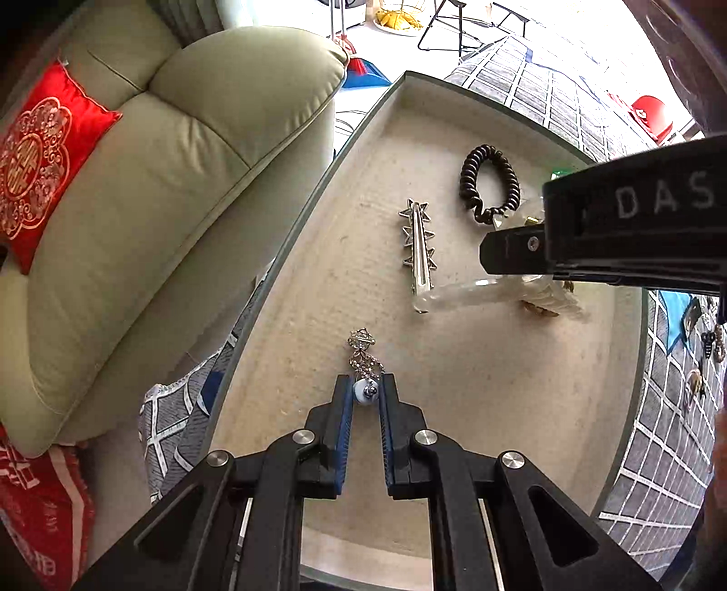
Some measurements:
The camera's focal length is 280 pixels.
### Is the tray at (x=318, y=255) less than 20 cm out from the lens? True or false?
True.

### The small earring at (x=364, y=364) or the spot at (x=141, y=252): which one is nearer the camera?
The small earring at (x=364, y=364).

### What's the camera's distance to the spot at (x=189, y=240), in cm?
About 34 cm.

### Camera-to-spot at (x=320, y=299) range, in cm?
About 14 cm.

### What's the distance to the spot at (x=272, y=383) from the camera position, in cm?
About 13 cm.

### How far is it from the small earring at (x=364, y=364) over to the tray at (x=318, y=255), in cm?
About 6 cm.

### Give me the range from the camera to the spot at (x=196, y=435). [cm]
About 12 cm.

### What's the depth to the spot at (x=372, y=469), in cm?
About 12 cm.

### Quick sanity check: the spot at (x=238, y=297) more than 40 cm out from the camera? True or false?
True.

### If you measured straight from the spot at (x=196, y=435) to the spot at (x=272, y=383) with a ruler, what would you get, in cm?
About 6 cm.

